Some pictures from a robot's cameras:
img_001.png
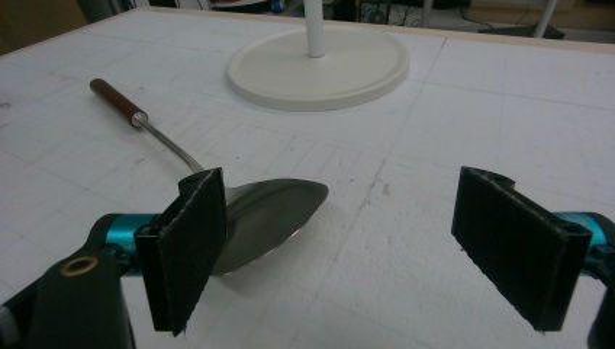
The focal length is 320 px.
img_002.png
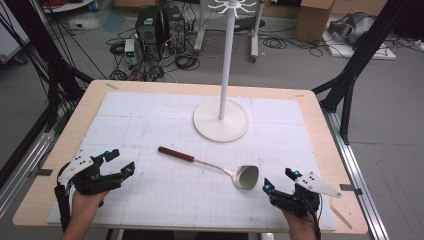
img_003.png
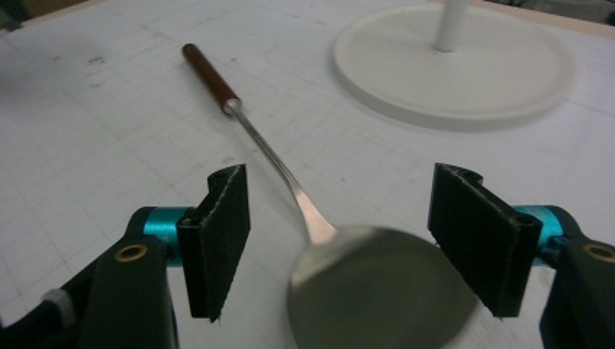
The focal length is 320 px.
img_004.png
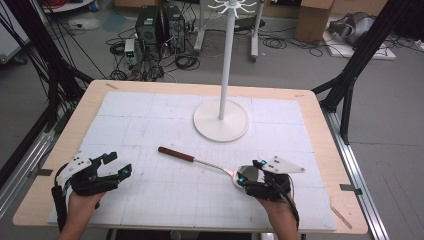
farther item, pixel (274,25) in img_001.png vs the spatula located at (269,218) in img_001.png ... pixel (274,25) in img_001.png
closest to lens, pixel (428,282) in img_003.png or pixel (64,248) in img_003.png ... pixel (428,282) in img_003.png
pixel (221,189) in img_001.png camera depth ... 96 mm
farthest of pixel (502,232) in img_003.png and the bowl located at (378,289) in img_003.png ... the bowl located at (378,289) in img_003.png
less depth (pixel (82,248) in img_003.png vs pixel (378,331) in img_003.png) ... pixel (378,331) in img_003.png
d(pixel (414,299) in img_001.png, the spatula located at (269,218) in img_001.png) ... 86 mm
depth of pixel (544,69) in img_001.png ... 326 mm
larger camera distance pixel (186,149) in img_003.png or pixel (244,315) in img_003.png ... pixel (186,149) in img_003.png
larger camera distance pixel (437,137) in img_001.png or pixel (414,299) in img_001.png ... pixel (437,137) in img_001.png
